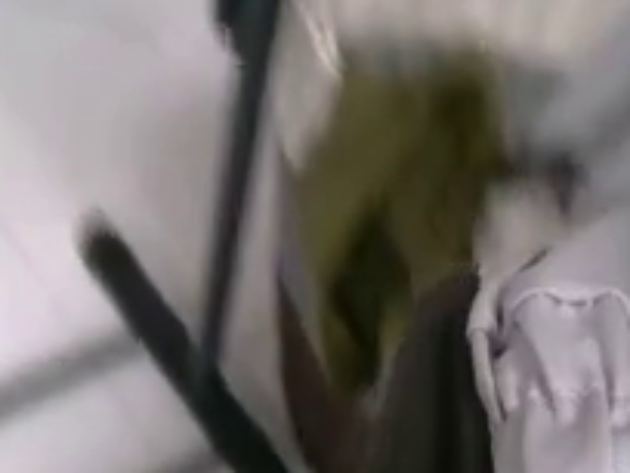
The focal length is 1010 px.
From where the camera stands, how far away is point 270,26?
0.605 m

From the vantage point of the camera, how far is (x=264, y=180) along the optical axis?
74.6cm

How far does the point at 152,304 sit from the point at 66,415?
13.4 centimetres

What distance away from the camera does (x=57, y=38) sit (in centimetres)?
120.1

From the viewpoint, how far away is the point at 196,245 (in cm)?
105.6

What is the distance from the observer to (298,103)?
0.634 meters

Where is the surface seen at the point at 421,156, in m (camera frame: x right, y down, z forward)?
(0.058, -0.041, 0.532)

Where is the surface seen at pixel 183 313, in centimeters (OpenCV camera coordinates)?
(-12.5, 7.9, 100.1)

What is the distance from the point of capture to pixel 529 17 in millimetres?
826

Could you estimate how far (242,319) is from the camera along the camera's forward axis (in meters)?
0.992

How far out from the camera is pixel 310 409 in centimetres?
87.1

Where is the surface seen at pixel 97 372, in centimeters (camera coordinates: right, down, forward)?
(-20.0, 13.0, 94.8)

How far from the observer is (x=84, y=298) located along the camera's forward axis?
999mm
